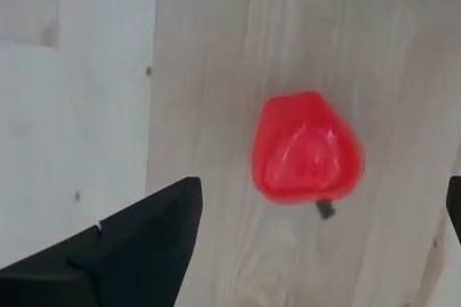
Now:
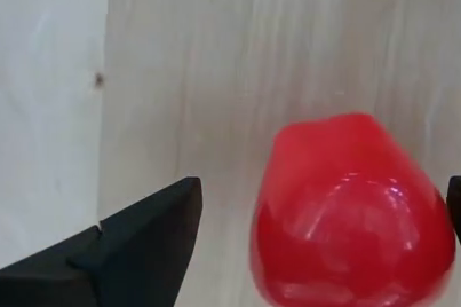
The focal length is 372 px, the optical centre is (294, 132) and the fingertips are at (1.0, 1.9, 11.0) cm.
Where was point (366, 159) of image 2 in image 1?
[313, 117]
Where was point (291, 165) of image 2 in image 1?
[273, 119]
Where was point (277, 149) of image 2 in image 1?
[264, 113]
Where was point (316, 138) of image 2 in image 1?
[287, 105]
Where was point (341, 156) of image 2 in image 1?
[300, 115]
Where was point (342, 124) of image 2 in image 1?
[302, 97]
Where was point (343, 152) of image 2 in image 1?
[302, 113]
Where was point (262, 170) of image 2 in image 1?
[256, 124]
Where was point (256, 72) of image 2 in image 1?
[250, 64]
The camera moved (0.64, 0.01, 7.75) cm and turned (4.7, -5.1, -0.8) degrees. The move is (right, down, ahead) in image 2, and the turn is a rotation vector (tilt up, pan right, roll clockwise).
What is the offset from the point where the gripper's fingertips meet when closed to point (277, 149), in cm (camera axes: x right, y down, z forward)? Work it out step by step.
Same point in image 1: (264, 113)
Lens distortion: small
Corrected for the turn = (264, 113) rotated by (-4.7, 5.1, 0.8) degrees = (297, 143)
Disparity in x = 297 - 277 = 20 px
Pixels from centre = 297 - 294 = 3 px
Depth = (focal length · move right - pixels from centre · move ahead) / disparity = (372 · 0.64 - 3 · 7.75) / 20 = (238.08 - 23.25) / 20 = 214.83 / 20 = 10.7 cm
Right of the camera = (x - centre x) · depth / focal length = (277 - 294) · 10.7 / 372 = -0.5 cm
Down from the camera = (y - centre y) · depth / focal length = (149 - 132) · 10.7 / 372 = 0.5 cm
From the fingertips = (right, down, depth) - fingertips = (-0.5, 0.5, 10.7) - (1.0, 1.9, 11.0) = (-1.5, -1.4, -0.3) cm
Between the fingers? maybe
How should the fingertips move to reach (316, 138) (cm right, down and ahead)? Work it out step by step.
Same point in image 1: (287, 105)
Lens distortion: small
Corrected for the turn = (287, 105) rotated by (-4.7, 5.1, 0.8) degrees = (320, 136)
Disparity in x = 320 - 316 = 4 px, too small to triangulate
Depth by eye ≈ 10.8 cm
Right of the camera = (x - centre x) · depth / focal length = (316 - 294) · 10.8 / 372 = 0.6 cm
Down from the camera = (y - centre y) · depth / focal length = (138 - 132) · 10.8 / 372 = 0.2 cm
From the fingertips = (right, down, depth) - fingertips = (0.6, 0.2, 10.8) - (1.0, 1.9, 11.0) = (-0.4, -1.7, -0.2) cm
Between the fingers? maybe
